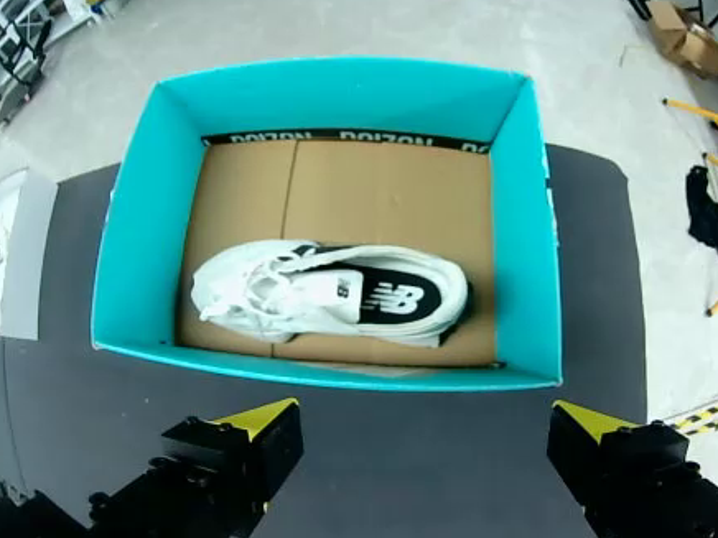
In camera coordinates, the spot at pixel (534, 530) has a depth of 12.3 in.
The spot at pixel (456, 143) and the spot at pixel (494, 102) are 3.5 in apart.
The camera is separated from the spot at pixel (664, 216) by 44.8 in.
